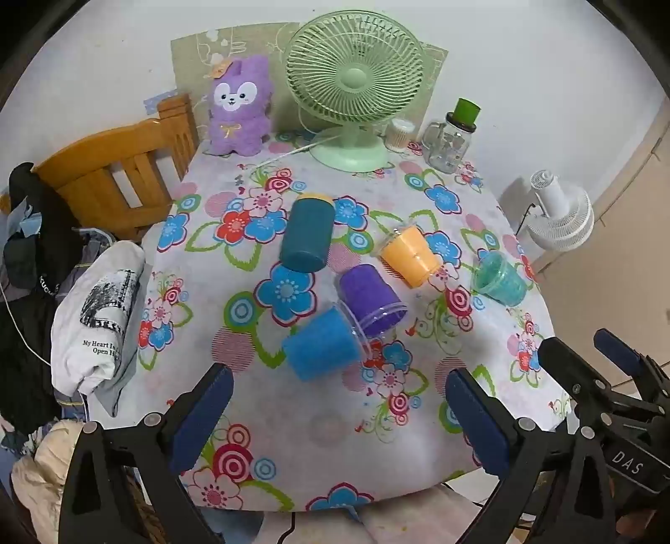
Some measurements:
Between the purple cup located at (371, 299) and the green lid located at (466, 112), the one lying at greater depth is the green lid.
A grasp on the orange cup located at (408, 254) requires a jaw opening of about eight centimetres.
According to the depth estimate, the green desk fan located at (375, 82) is twenty-seven centimetres from the camera.
